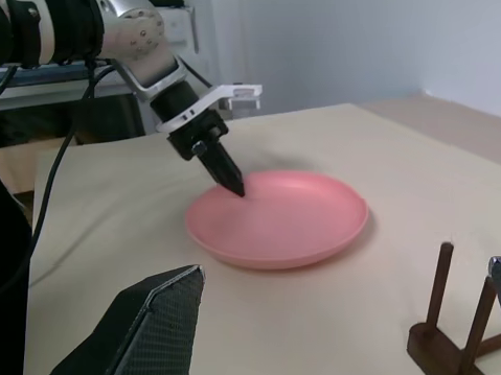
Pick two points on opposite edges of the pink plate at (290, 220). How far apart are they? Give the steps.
Physical size ≈ 17.9 cm
Edges: (186, 220), (366, 220)
Size in the image = 366 - 186 = 180 px
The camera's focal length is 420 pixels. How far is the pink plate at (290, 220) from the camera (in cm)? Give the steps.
Distance from the camera = focal length * physical size / size in the image = 420 * 17.9 / 180 = 41.8 cm
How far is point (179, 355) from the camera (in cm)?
8.3
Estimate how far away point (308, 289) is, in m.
0.345
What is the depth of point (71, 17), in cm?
33.7
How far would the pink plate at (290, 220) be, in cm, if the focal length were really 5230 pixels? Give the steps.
Distance from the camera = focal length * physical size / size in the image = 5230 * 17.9 / 180 = 520.1 cm
